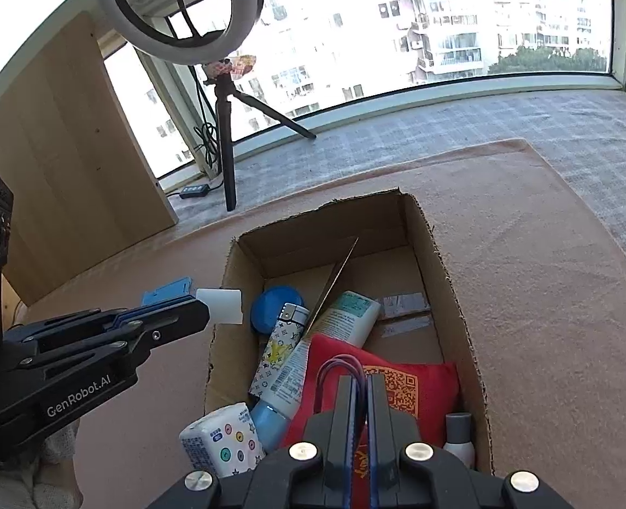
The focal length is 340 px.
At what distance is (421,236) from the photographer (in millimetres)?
263

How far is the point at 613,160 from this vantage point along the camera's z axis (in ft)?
1.023

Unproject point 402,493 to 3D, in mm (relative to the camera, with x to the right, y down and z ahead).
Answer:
(18, 51, 58)

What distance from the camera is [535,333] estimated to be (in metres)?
0.213

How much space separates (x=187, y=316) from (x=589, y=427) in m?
0.271

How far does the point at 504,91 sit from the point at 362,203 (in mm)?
451

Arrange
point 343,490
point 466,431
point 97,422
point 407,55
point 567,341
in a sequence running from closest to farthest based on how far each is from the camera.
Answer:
point 343,490, point 466,431, point 567,341, point 97,422, point 407,55

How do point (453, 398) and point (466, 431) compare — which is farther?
point (453, 398)

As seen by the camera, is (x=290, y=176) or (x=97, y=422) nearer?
(x=97, y=422)

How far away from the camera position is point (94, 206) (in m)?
0.496

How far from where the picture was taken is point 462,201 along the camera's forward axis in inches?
13.27

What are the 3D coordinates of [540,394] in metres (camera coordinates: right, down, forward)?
(0.158, 0.096, 0.182)

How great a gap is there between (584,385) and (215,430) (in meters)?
0.250

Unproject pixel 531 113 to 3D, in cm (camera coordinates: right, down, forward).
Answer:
(34.4, -24.7, 43.5)

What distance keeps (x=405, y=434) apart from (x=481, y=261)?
0.241 m

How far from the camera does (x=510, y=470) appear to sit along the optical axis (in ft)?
0.511

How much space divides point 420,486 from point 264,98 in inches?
24.41

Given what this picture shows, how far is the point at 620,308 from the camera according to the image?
0.192 meters

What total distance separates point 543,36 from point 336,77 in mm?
421

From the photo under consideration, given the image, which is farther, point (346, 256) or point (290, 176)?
point (290, 176)

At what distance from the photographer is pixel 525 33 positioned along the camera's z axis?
0.446m

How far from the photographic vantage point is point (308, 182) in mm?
461

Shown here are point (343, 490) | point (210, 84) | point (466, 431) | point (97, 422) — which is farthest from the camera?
point (210, 84)
